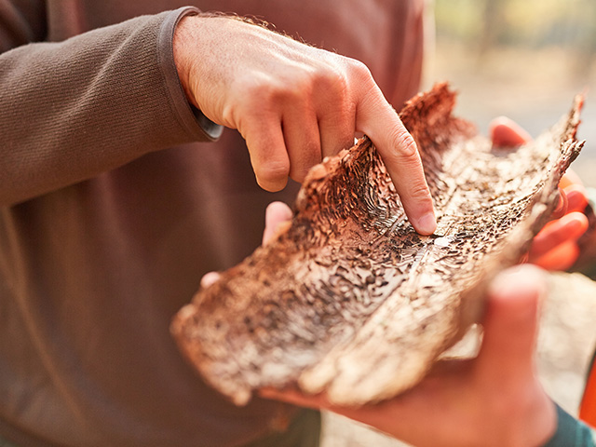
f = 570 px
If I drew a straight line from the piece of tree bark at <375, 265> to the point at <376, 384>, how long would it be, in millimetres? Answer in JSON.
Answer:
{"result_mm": 95}
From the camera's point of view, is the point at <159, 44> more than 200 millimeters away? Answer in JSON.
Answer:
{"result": true}
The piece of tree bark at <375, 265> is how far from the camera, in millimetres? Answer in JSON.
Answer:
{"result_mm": 345}
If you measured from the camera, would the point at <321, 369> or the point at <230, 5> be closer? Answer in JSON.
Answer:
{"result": "point at <321, 369>"}
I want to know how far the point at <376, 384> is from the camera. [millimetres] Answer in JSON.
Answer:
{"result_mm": 265}
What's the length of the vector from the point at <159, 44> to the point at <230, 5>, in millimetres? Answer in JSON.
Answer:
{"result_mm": 132}
